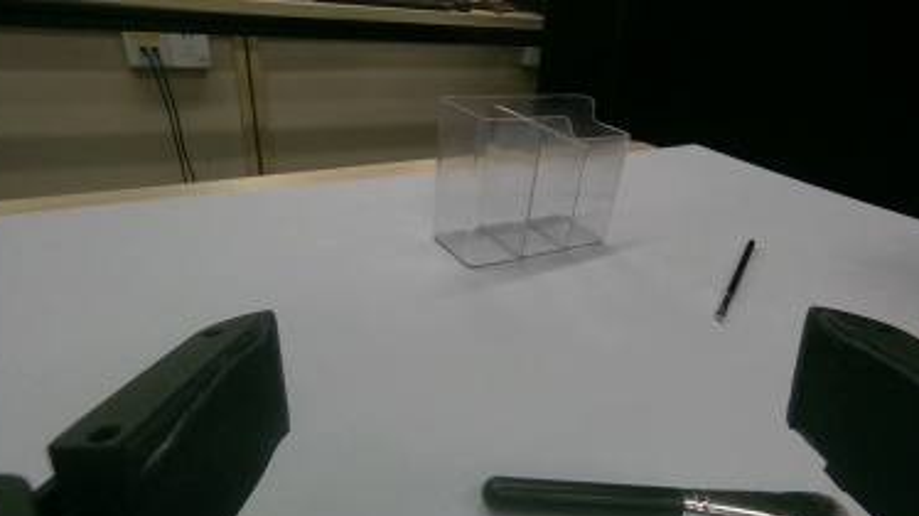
Q: Could the gripper sweep through the whole left half of the photo and hit the silver ferrule?
a. yes
b. no
A: b. no
Q: Suppose someone pokes the silver ferrule so it slides left in the picture; does it go toward the centre or away from the centre of the frame?
a. toward the centre
b. away from the centre
A: a. toward the centre
